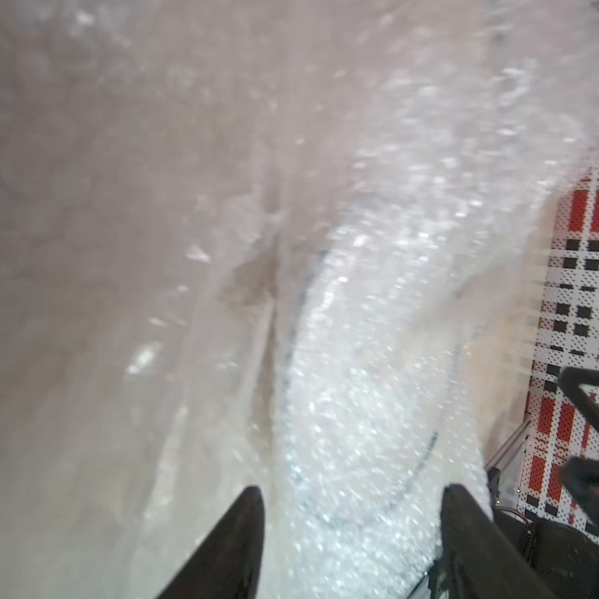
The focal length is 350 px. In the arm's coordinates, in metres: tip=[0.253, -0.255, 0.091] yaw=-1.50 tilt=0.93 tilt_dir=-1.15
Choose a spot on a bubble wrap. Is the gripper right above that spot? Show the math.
Bubble wrap: pixel (196, 216)
Where the gripper would land: (204, 415)
Gap right in the image ≈ 0.002 m
Gap up in the image ≈ 0.074 m
Image right, in the arm's axes = (cos(yaw), sin(yaw)) = (cos(-1.50), sin(-1.50)) = (0.071, -0.997)
Image up, in the arm's axes = (-sin(yaw), cos(yaw)) = (0.997, 0.071)
Move = gap right × image right + gap up × image up = 0.002 × (0.071, -0.997) + 0.074 × (0.997, 0.071) = (0.074, 0.003) m
Target = tip + move = (0.253, -0.255) + (0.074, 0.003) = (0.327, -0.252) m
Length of the move = √(0.074² + 0.003²) = 0.074 m
Lined up (within 0.02 m)? 0.074 ≥ 0.02, so no
